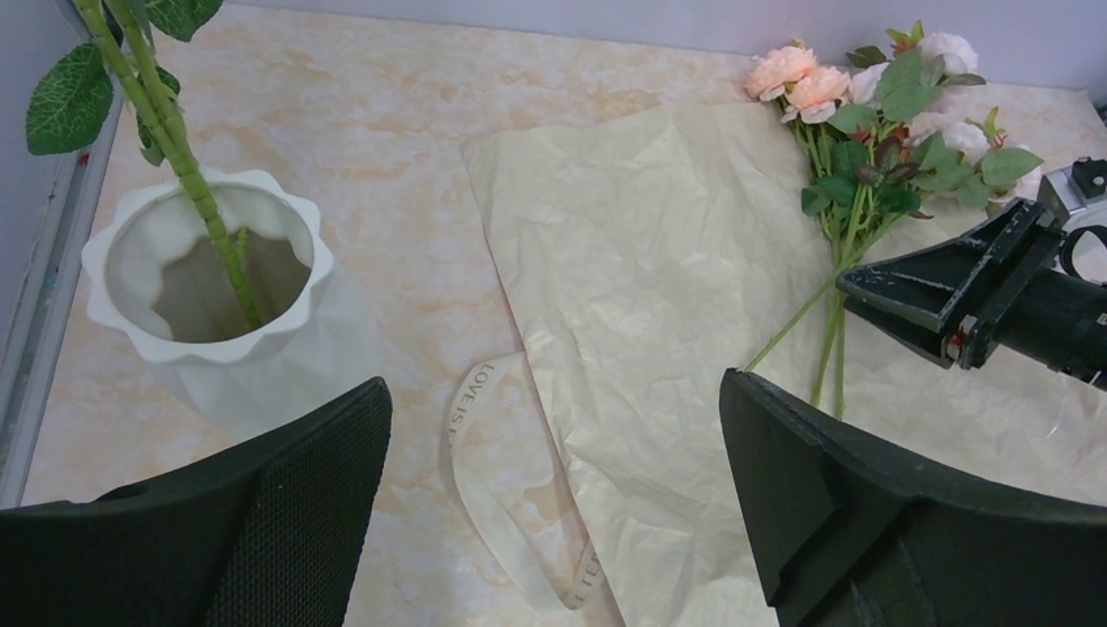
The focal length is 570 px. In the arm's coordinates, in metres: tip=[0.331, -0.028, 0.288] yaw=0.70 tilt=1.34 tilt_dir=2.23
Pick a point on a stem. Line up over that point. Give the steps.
Stem: pixel (155, 107)
Going straight down, the gripper lands at: (487, 517)
Error right in the picture ≈ -0.119 m
Error up in the picture ≈ 0.073 m
Picture right, in the arm's axes = (cos(yaw), sin(yaw)) = (cos(0.70), sin(0.70)) = (0.765, 0.644)
Picture up, in the arm's axes = (-sin(yaw), cos(yaw)) = (-0.644, 0.765)
Move = error right × picture right + error up × picture up = -0.119 × (0.765, 0.644) + 0.073 × (-0.644, 0.765) = (-0.138, -0.021) m
Goal = tip + move = (0.331, -0.028) + (-0.138, -0.021) = (0.193, -0.049) m
Length of the move = √((-0.138)² + (-0.021)²) = 0.140 m
Lined up before moving (within 0.02 m)? 0.140 ≥ 0.02, so no
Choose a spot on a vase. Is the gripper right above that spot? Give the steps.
Vase: pixel (259, 375)
Going straight down, the gripper lands at: (487, 517)
Error right in the picture ≈ -0.094 m
Error up in the picture ≈ 0.017 m
Picture right, in the arm's axes = (cos(yaw), sin(yaw)) = (cos(0.70), sin(0.70)) = (0.765, 0.644)
Picture up, in the arm's axes = (-sin(yaw), cos(yaw)) = (-0.644, 0.765)
Move = error right × picture right + error up × picture up = -0.094 × (0.765, 0.644) + 0.017 × (-0.644, 0.765) = (-0.083, -0.048) m
Goal = tip + move = (0.331, -0.028) + (-0.083, -0.048) = (0.248, -0.076) m
Length of the move = √((-0.083)² + (-0.048)²) = 0.096 m
Lined up (within 0.02 m)? 0.096 ≥ 0.02, so no
